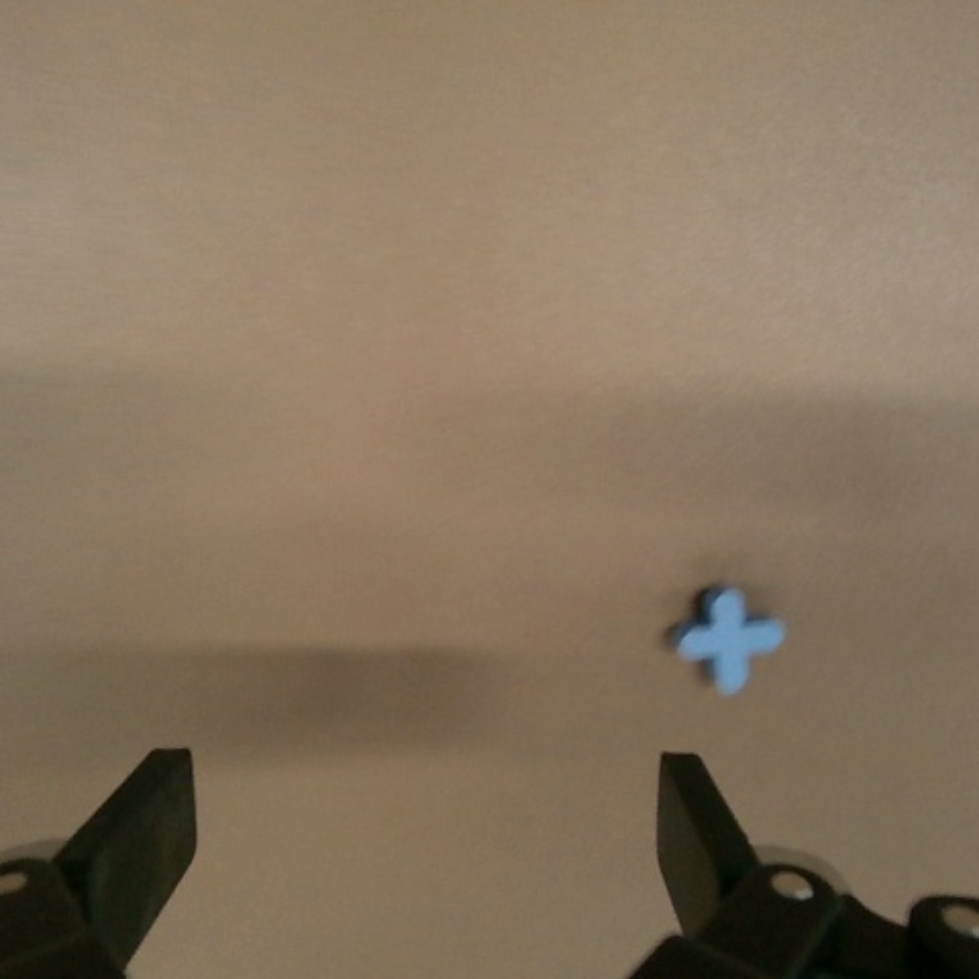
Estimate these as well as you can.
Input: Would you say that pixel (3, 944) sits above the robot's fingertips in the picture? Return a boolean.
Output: false
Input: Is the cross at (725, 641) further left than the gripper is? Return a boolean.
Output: false
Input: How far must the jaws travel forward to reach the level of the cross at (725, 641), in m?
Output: around 0.058m
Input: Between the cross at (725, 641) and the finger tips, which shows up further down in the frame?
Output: the finger tips
